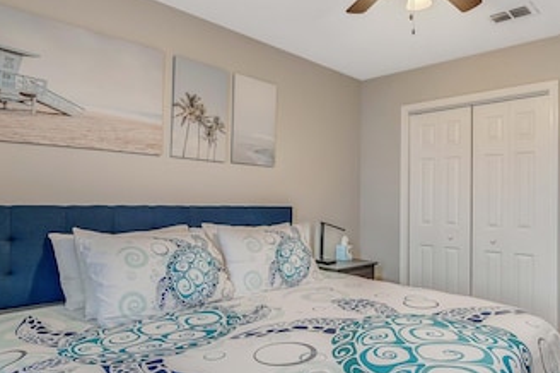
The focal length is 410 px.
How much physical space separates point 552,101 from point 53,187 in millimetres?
3339

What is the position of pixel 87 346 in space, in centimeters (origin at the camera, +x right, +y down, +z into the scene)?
(-69, 61, 169)

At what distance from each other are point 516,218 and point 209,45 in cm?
268

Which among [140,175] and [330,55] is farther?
[330,55]

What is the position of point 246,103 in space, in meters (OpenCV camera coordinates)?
(-0.20, -0.63, 3.39)

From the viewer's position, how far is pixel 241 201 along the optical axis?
3.35 m

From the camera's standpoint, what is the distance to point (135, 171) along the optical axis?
2.88 m

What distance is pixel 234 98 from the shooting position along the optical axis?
3.33 metres

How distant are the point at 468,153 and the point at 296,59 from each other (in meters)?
1.72

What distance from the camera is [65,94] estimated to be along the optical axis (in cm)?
265

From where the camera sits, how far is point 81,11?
2746 mm

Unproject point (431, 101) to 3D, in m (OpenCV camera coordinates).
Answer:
(1.42, -0.78, 3.67)

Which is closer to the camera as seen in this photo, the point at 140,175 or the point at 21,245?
the point at 21,245

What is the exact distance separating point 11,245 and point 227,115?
1559 mm

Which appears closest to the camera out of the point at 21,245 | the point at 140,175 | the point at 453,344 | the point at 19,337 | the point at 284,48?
the point at 453,344

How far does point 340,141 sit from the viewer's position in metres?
4.11

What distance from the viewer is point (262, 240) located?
2.64 meters

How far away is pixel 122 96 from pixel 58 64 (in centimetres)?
34

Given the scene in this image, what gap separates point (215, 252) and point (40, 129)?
1.12 m

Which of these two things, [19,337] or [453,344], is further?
[19,337]

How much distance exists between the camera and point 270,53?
11.7 ft

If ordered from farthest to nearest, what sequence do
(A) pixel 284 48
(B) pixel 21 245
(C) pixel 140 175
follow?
(A) pixel 284 48 → (C) pixel 140 175 → (B) pixel 21 245

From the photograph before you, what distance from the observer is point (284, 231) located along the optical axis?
112 inches
